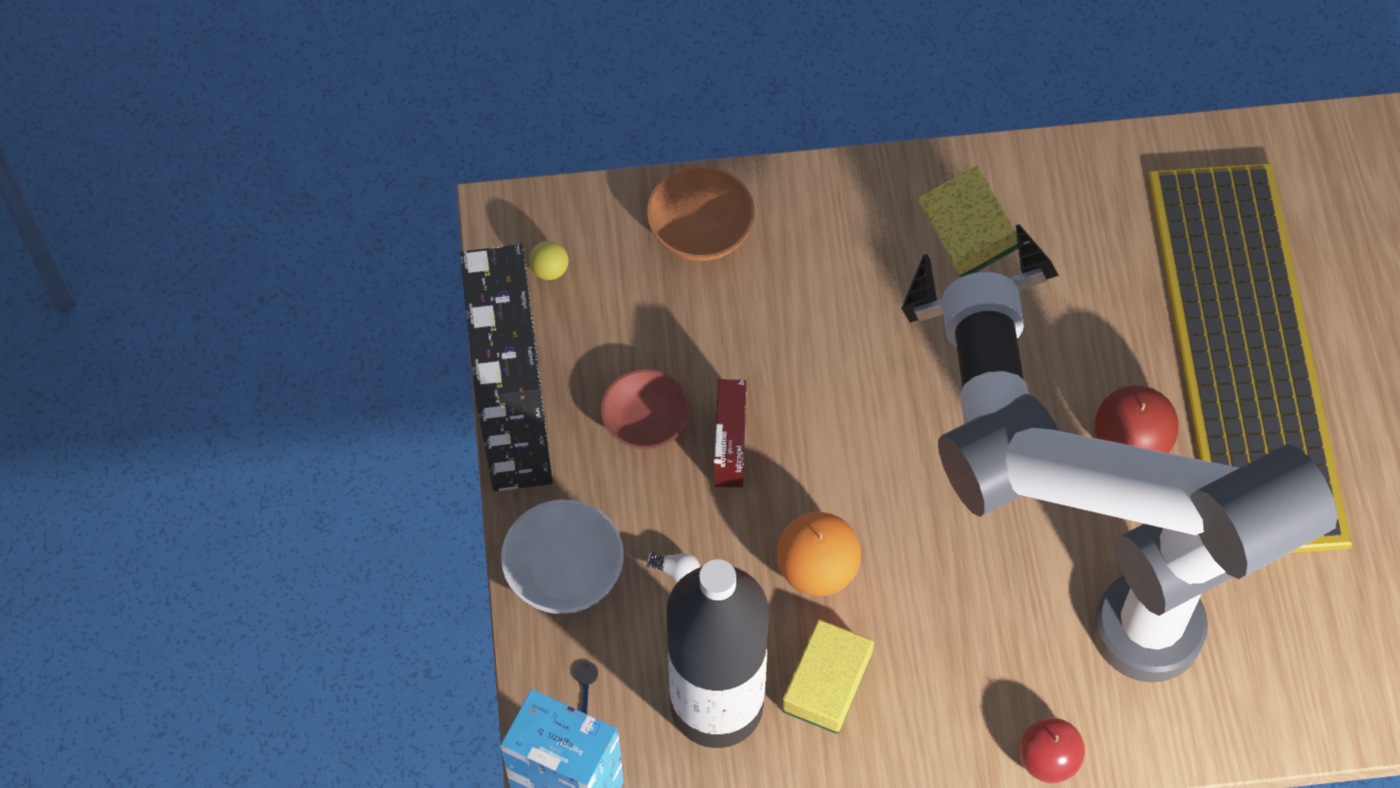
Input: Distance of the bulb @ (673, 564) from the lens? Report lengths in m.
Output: Approximately 2.4 meters.
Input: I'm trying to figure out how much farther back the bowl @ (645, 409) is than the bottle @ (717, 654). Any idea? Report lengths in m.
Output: Approximately 0.4 meters.
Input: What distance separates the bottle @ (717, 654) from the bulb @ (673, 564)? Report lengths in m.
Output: Approximately 0.3 meters.
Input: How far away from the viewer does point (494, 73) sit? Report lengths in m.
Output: Approximately 3.7 meters.
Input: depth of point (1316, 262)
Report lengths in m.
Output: Approximately 2.5 meters.
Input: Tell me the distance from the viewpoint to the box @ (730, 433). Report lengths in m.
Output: Approximately 2.4 meters.
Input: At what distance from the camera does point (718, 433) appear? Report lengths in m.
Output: Approximately 2.4 meters.
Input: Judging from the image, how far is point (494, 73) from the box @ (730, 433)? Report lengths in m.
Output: Approximately 1.5 meters.
